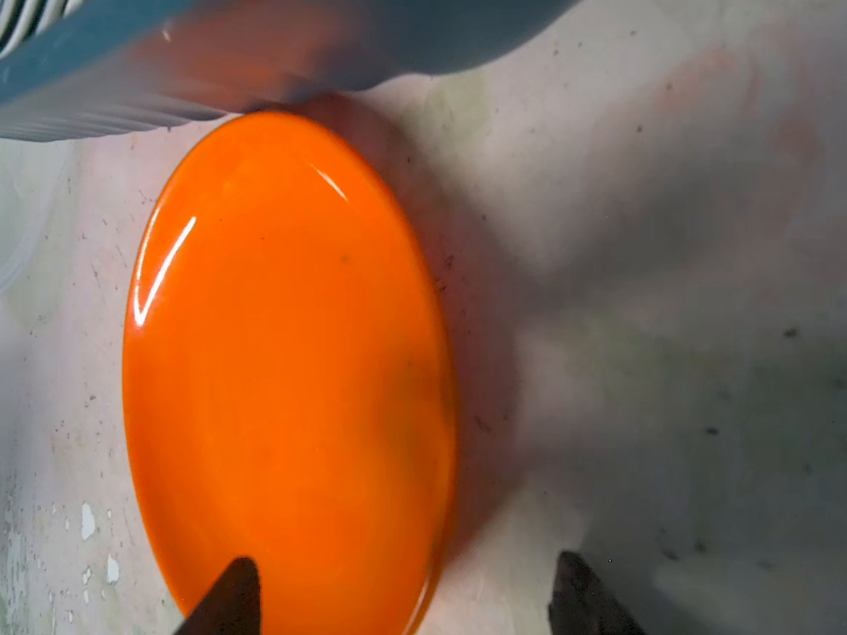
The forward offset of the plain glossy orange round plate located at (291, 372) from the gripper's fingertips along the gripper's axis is 5.6 cm.
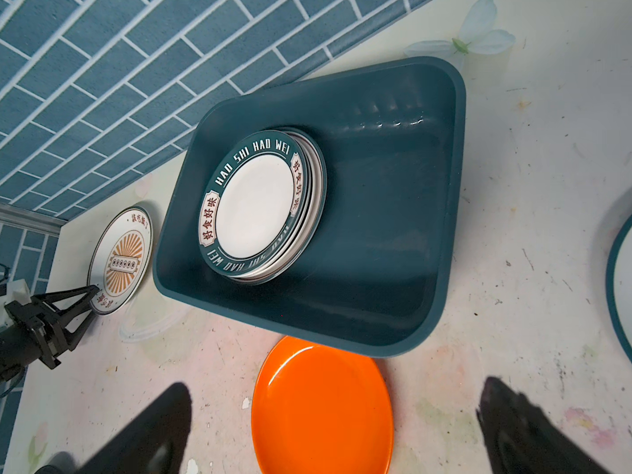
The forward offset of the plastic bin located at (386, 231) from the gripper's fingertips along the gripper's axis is 21.7 cm.
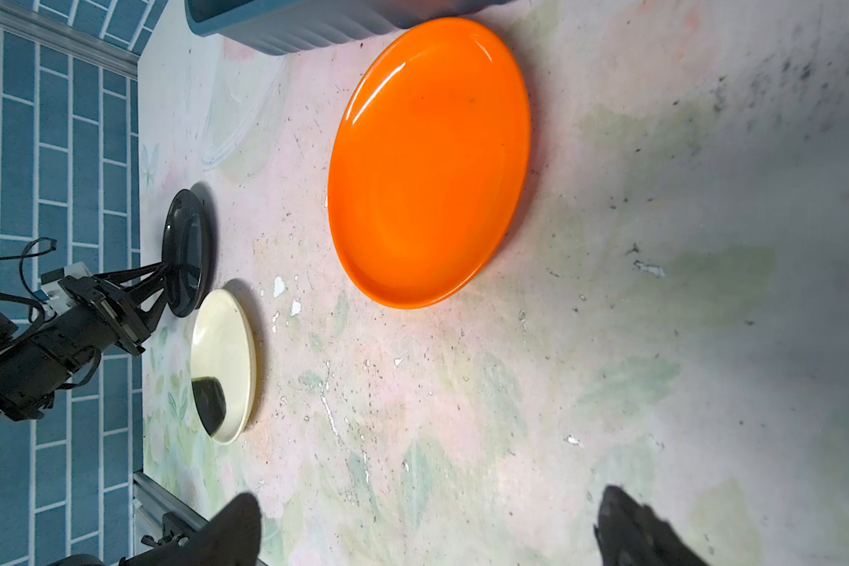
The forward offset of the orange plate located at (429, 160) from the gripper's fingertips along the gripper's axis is 16.7 cm.
